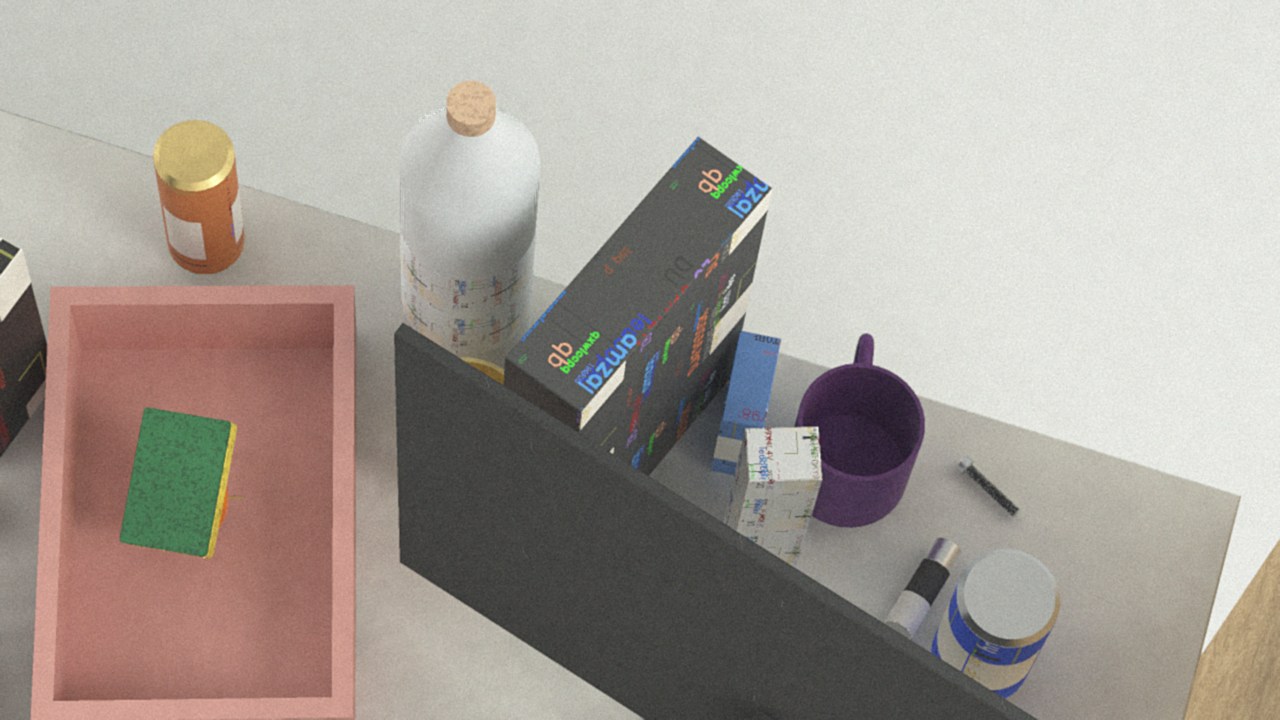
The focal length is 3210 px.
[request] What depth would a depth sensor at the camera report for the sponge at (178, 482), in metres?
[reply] 2.05 m.
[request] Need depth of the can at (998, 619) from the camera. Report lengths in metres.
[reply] 2.01 m.
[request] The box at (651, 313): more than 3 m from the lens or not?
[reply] No.
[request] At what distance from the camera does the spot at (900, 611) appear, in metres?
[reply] 2.12 m.
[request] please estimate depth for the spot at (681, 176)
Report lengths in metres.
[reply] 1.95 m.
